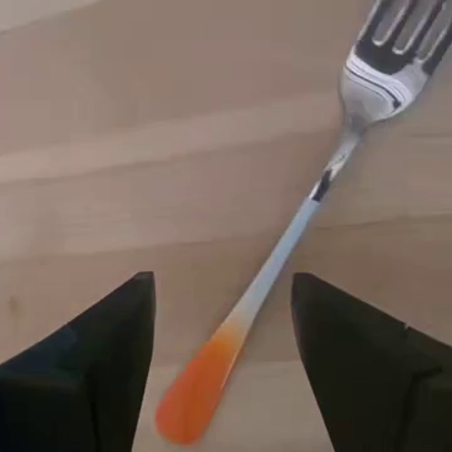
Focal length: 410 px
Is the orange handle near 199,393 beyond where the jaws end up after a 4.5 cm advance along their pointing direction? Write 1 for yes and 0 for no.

0

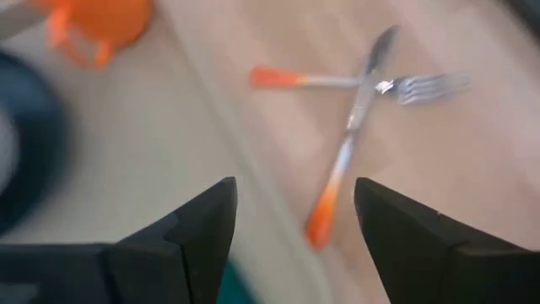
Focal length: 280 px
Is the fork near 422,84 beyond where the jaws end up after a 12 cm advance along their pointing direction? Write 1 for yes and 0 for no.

1

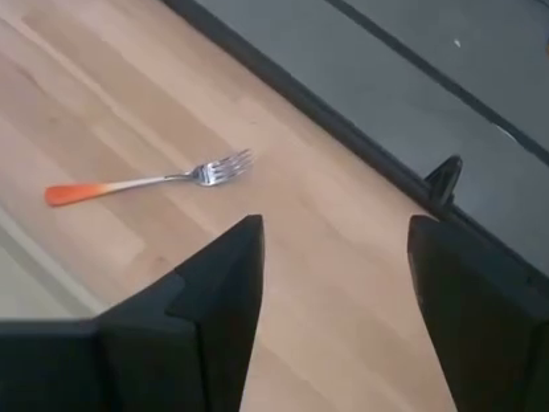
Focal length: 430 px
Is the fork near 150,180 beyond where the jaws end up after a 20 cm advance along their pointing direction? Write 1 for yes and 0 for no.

1

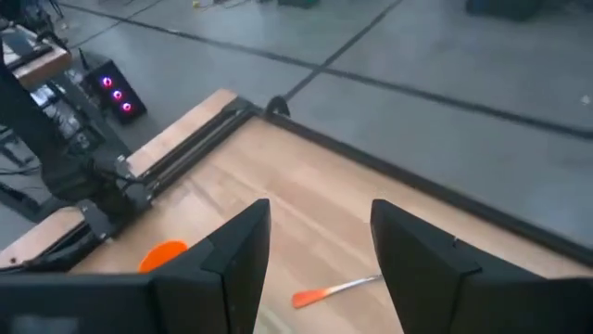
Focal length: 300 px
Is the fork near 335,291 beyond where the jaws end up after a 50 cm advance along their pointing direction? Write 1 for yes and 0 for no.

0

